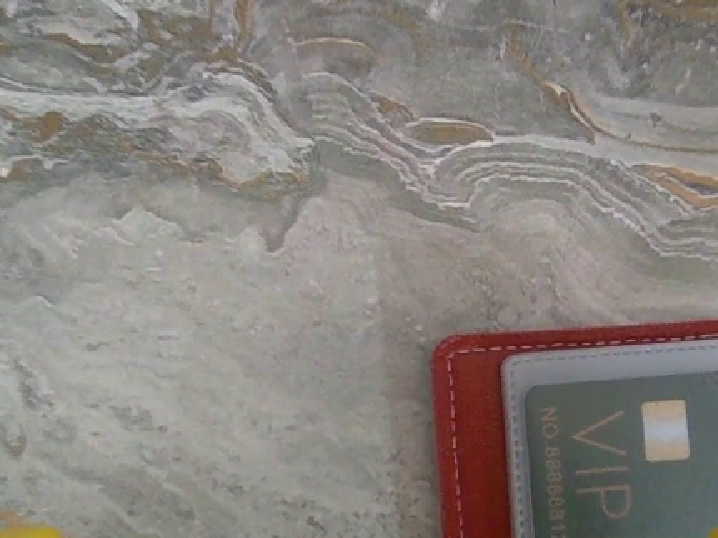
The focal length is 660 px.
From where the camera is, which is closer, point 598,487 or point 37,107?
point 598,487

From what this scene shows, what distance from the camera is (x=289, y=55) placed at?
5.40 inches

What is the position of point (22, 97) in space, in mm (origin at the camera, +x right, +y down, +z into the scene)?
(-68, -34, 135)

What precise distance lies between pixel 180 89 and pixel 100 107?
16mm

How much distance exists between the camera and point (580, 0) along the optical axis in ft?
0.458

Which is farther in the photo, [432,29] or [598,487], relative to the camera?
[432,29]

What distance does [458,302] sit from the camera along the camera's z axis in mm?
131

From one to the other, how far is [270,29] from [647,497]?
11.7cm

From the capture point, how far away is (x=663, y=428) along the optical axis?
11.7cm

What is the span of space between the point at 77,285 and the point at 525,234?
0.295 ft

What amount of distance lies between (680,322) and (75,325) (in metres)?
0.121

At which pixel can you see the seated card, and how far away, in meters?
(648, 502), 0.115 meters

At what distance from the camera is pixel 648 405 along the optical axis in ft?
0.386

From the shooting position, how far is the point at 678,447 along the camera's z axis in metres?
0.117

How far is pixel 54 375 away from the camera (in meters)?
0.128

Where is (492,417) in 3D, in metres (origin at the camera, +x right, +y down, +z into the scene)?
(0.025, 0.028, 0.121)

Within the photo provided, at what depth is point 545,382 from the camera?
11.8 centimetres

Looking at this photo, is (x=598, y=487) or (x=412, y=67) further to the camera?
(x=412, y=67)
